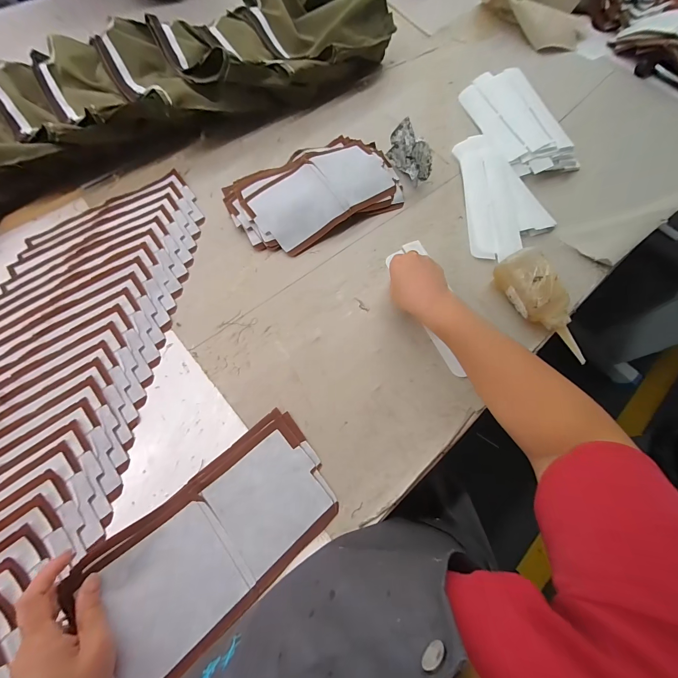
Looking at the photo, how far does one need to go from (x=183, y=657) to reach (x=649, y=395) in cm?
169.8

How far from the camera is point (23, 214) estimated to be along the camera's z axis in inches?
19.28

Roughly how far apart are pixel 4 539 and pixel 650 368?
6.144ft

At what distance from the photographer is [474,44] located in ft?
2.363

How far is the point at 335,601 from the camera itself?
209 millimetres

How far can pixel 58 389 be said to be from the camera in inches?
14.86

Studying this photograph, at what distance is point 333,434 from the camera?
37.2 centimetres

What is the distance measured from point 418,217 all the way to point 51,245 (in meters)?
0.579

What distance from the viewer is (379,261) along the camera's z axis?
47.6cm

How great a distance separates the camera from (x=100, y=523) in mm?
333

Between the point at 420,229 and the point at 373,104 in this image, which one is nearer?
the point at 420,229

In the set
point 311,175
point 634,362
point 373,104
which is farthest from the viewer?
point 634,362

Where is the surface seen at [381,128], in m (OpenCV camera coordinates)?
(0.082, -0.410, 0.594)

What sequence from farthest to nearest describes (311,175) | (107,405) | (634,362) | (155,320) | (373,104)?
(634,362) > (373,104) > (311,175) > (155,320) > (107,405)

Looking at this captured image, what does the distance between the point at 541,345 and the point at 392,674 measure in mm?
405

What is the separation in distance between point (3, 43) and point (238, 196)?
71.1 centimetres

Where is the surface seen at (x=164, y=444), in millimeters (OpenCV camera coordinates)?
(-210, 127, 367)

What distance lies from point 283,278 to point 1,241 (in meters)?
0.437

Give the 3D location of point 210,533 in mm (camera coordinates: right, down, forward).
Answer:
(-136, 207, 323)

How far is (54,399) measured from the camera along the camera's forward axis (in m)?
0.374

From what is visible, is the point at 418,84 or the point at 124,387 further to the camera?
the point at 418,84

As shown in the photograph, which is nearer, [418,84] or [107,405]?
[107,405]

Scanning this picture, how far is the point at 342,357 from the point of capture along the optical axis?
40.5 cm
